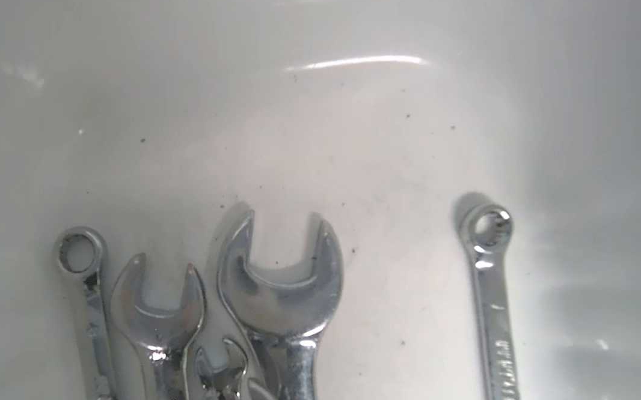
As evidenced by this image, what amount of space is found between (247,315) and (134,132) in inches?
2.27

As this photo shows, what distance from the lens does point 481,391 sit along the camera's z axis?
121mm

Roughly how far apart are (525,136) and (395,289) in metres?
0.053

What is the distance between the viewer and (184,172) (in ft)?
0.365

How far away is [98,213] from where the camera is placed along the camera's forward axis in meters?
0.106

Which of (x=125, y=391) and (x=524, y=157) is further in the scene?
(x=524, y=157)

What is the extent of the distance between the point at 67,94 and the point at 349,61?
0.079 m

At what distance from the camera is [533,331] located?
0.410 feet

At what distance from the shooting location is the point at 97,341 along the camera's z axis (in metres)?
0.100

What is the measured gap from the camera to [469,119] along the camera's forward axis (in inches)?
5.00

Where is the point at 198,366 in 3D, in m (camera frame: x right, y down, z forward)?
(-0.034, 0.044, 0.105)

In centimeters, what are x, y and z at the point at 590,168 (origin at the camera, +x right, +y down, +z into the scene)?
(7.2, -0.6, 13.1)

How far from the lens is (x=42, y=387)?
9.8 centimetres

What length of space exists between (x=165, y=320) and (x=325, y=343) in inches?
1.81

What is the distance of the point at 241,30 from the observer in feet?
0.385

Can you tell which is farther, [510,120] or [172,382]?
[510,120]

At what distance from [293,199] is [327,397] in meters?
0.054

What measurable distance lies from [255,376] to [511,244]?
81mm

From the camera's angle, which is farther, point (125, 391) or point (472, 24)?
point (472, 24)

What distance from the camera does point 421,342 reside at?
4.68 inches

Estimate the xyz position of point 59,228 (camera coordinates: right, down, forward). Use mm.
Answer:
(-74, 7, 103)
